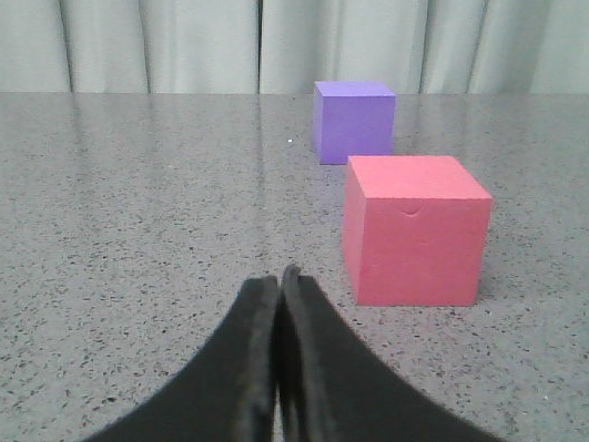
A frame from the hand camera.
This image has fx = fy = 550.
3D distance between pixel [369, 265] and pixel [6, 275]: 20 centimeters
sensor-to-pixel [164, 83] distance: 68 centimeters
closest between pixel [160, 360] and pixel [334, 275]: Pixel [160, 360]
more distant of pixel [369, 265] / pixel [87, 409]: Pixel [369, 265]
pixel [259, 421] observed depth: 6 centimeters
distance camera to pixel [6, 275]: 30 centimeters
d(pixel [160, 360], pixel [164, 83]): 51 centimeters
